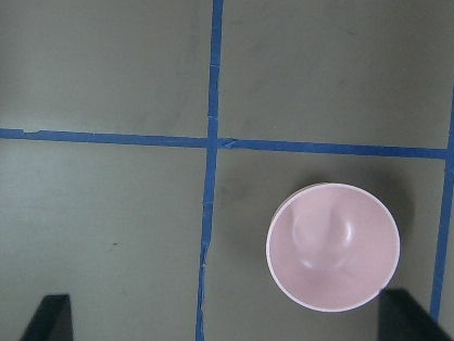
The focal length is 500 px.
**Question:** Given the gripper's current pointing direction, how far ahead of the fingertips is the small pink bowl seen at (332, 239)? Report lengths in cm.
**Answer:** About 34.1 centimetres along the axis.

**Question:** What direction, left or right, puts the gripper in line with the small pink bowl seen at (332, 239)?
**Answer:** The answer is right.

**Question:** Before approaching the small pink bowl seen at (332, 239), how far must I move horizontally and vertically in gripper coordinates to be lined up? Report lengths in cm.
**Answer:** Move 13.4 centimetres right and 9.6 centimetres down.

